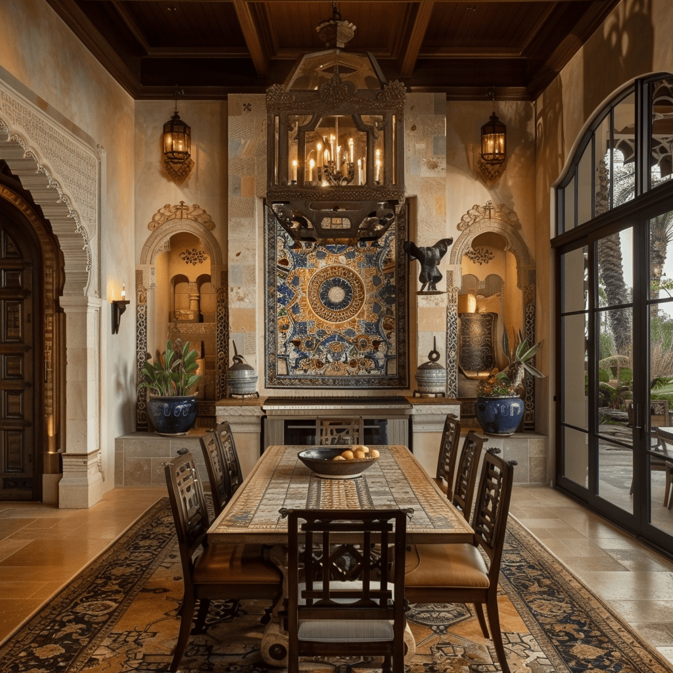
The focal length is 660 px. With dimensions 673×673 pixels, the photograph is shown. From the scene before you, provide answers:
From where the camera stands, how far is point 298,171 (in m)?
3.04

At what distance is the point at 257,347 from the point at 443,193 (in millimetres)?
2688

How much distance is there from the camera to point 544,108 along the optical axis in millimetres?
7270

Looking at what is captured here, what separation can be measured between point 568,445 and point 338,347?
2.69 m

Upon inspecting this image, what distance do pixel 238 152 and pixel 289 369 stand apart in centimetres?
251

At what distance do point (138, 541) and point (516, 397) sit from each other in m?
4.04

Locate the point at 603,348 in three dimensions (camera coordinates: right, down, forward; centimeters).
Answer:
(234, 11, 583)

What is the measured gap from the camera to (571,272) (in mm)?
6758

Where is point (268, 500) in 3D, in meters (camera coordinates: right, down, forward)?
(-0.34, 0.81, 3.27)

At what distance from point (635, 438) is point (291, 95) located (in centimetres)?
380

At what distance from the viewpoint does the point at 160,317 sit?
8.37 m

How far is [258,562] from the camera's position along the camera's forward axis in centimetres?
316

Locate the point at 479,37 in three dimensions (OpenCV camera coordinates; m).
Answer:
(1.55, -3.25, 7.21)

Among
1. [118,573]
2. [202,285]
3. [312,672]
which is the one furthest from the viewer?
[202,285]

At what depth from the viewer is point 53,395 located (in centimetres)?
634

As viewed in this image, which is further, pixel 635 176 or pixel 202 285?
pixel 202 285

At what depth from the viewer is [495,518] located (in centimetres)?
310

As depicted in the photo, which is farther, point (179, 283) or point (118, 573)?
point (179, 283)

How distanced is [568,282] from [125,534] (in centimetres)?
487

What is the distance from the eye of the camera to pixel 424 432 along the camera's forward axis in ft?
22.7

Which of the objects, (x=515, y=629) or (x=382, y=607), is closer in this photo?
(x=382, y=607)

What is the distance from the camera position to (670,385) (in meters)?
4.71

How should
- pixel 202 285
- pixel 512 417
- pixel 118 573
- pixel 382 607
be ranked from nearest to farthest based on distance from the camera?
pixel 382 607, pixel 118 573, pixel 512 417, pixel 202 285
